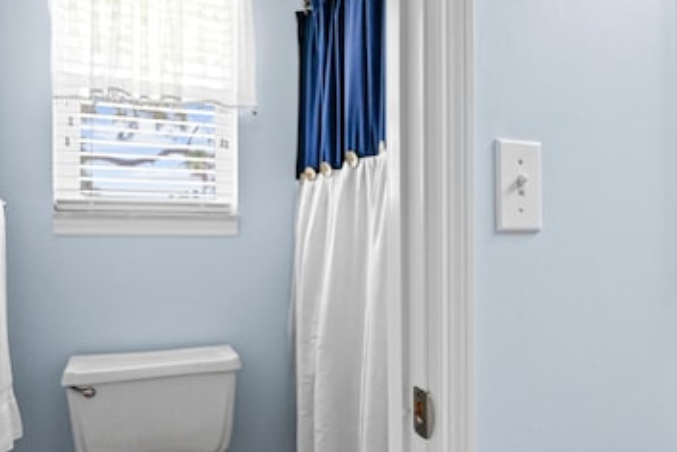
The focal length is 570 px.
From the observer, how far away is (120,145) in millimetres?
2269

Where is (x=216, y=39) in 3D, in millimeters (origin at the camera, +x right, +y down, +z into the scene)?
(-457, -728, 2329)

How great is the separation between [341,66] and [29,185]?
1152 mm

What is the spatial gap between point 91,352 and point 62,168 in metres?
0.67

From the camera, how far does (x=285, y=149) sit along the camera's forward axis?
2.43 m

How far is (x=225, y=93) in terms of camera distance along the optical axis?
2318 millimetres

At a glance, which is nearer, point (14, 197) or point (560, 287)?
point (560, 287)

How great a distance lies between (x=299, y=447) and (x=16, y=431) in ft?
3.01

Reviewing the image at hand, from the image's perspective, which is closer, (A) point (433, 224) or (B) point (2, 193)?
(A) point (433, 224)

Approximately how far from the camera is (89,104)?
7.36 ft

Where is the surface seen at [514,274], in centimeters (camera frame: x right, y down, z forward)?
(26, 7, 79)

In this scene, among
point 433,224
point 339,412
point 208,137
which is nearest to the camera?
point 433,224

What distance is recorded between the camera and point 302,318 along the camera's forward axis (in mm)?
2216

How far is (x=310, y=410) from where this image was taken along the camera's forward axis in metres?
2.20

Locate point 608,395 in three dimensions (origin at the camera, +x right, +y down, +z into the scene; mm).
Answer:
(438, 275, 858)

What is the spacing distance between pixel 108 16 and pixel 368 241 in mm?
1267

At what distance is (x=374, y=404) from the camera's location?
5.43 feet

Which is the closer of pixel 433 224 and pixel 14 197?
pixel 433 224

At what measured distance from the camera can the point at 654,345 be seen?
896 millimetres

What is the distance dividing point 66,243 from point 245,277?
63 cm

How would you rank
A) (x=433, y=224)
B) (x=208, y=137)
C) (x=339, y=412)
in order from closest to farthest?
(x=433, y=224)
(x=339, y=412)
(x=208, y=137)

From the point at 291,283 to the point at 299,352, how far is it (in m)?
0.32

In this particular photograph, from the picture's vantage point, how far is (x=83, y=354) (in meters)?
2.20
